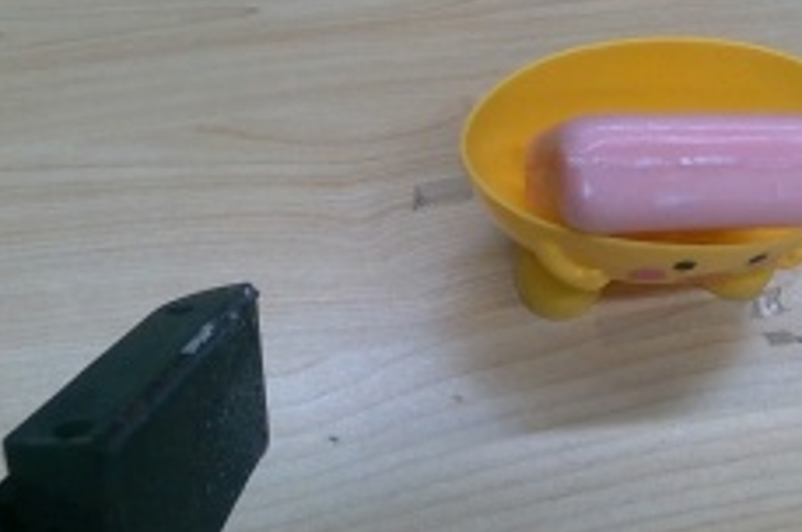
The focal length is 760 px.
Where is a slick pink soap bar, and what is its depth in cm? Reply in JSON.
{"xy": [698, 173], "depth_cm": 18.4}
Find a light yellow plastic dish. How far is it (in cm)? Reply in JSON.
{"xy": [513, 141], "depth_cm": 22.4}
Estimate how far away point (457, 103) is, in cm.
28.5
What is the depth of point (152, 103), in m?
0.271
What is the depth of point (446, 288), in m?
0.246
